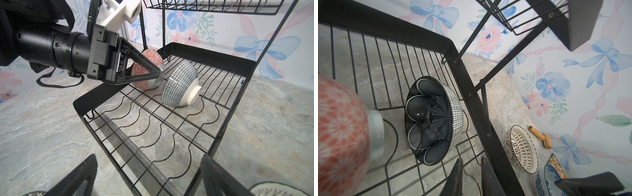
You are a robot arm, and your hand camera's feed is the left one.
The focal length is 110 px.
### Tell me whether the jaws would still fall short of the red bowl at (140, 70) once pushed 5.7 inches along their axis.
Yep

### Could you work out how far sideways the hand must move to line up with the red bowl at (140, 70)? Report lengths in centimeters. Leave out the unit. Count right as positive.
-2.8

